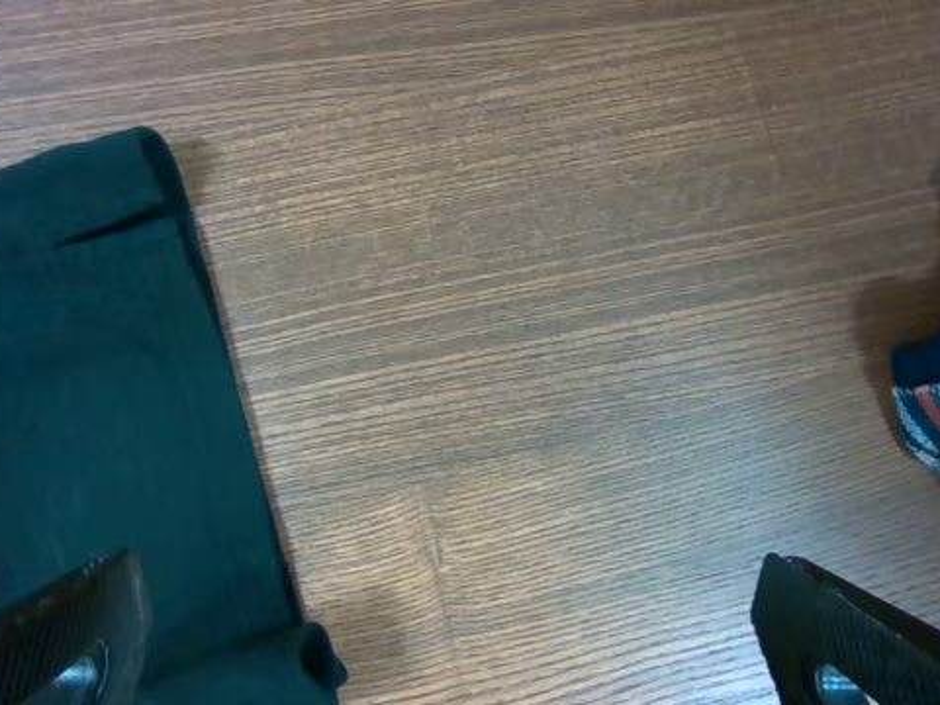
which way to nudge the arm for the dark fabric seen at column 47, row 431, left or right
Answer:
left
Suppose you drive the end effector forward by 200 mm. Would you still come up short of the dark fabric seen at column 47, row 431? True or false?
Answer:
false
